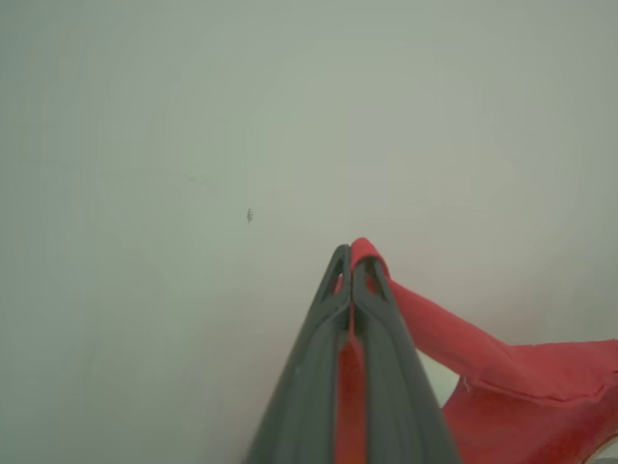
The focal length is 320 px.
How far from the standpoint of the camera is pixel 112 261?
0.699ft

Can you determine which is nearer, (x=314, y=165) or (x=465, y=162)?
(x=314, y=165)

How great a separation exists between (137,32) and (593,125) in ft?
1.382

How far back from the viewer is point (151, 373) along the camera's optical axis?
24.2 cm

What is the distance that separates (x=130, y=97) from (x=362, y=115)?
0.485ft

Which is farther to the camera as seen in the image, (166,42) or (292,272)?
(292,272)

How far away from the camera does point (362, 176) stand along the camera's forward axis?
0.245m

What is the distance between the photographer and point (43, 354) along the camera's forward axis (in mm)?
216

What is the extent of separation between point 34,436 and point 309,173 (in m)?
0.278

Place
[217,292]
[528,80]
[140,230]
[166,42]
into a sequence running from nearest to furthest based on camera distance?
[166,42] < [140,230] < [217,292] < [528,80]

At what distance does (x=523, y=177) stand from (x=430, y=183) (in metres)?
0.110

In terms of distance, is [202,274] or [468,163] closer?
[202,274]

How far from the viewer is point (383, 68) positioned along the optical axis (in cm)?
22.6

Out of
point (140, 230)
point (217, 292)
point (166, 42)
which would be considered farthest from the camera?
point (217, 292)

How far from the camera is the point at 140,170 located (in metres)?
0.203

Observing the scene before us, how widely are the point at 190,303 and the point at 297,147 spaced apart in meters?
0.138

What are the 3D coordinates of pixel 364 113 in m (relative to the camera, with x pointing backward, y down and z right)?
(-0.231, -0.088, 0.042)

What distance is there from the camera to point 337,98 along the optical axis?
0.732 ft

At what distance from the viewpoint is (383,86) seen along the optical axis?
230 millimetres

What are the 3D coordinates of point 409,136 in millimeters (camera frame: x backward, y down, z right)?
(-247, -78, 81)

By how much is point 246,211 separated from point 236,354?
120 mm

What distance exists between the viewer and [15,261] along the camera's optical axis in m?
0.198

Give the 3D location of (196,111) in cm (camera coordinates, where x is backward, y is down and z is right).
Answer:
(-20.2, -7.4, -6.8)
